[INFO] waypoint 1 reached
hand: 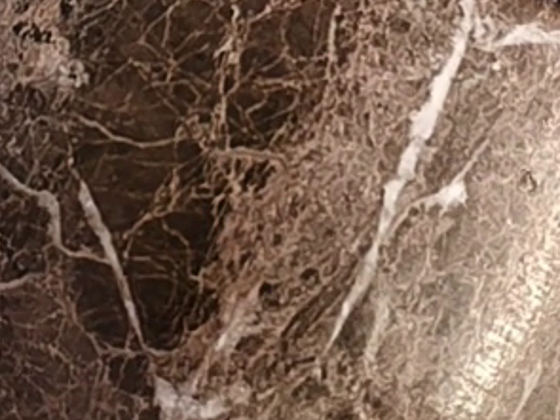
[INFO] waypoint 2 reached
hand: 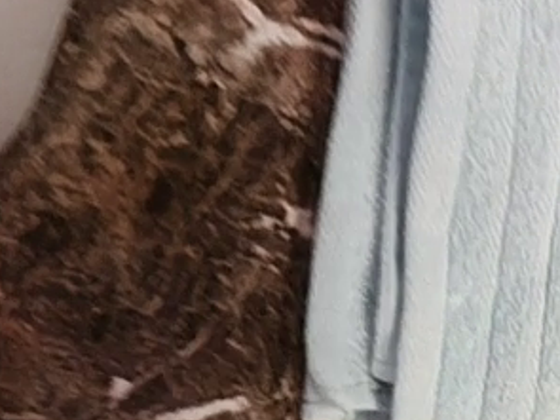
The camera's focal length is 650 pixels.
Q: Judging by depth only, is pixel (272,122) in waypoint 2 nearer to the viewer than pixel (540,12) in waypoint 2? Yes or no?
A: No
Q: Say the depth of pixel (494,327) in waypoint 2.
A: Approximately 176 millimeters.
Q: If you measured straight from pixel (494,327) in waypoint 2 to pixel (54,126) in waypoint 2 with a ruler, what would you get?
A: Best guess: 151 millimeters.
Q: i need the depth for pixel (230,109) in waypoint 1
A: Maybe 161 millimeters.
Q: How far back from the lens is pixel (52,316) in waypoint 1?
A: 165 millimeters from the camera.
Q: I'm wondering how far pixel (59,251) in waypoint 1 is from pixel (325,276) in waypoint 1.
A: I'd say 69 millimeters.
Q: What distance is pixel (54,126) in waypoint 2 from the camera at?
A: Its depth is about 206 millimeters.
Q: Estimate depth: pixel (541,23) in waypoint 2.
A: 165 millimeters or so.
